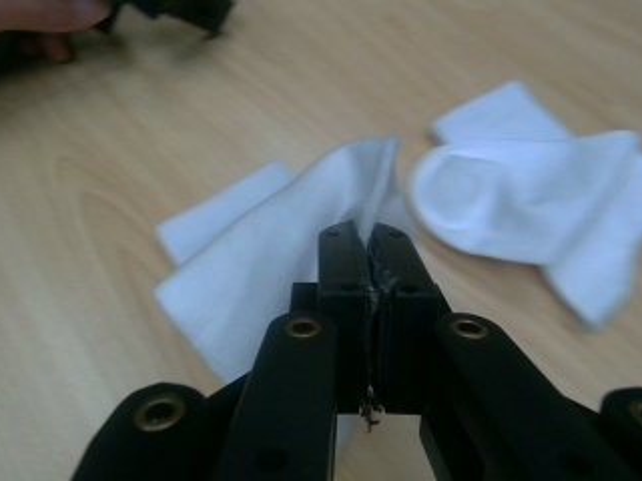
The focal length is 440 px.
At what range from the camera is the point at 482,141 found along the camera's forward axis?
0.234 metres

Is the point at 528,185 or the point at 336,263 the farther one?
the point at 528,185

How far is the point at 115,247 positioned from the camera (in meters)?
0.205

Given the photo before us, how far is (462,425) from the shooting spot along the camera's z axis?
67 millimetres

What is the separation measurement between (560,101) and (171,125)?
0.775 ft

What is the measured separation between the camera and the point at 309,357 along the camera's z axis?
66mm

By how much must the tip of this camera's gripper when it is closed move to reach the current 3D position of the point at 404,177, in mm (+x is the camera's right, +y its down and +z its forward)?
(38, -41, 126)

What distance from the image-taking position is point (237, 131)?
0.795 ft

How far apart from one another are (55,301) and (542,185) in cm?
23.1

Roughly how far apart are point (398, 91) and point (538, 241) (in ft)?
0.410

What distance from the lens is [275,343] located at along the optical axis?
69 millimetres

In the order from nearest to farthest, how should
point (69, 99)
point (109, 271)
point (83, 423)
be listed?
1. point (83, 423)
2. point (109, 271)
3. point (69, 99)

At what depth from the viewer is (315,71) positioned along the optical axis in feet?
0.880

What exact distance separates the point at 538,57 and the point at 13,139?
32.2cm

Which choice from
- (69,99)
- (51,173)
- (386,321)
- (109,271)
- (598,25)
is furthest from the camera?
(598,25)

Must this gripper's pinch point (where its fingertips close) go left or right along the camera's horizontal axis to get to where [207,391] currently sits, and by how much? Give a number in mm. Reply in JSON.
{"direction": "left", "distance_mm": 54}

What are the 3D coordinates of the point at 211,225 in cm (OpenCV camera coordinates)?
(-5.3, -0.7, 21.1)

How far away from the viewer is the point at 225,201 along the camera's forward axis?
21.7cm

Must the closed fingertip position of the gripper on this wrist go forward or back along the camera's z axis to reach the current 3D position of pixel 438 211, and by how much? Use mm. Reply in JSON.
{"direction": "forward", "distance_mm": 111}

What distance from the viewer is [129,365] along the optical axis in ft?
0.595

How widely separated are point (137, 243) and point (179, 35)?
14.8 cm

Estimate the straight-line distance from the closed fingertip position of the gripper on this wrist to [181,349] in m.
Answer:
0.107

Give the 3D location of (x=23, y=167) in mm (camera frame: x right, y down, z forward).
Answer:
(-153, -38, 221)

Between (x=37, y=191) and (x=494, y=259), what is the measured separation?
9.11 inches

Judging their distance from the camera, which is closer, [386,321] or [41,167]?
[386,321]

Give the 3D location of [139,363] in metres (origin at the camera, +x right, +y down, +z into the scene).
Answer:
(-0.076, 0.052, 0.182)
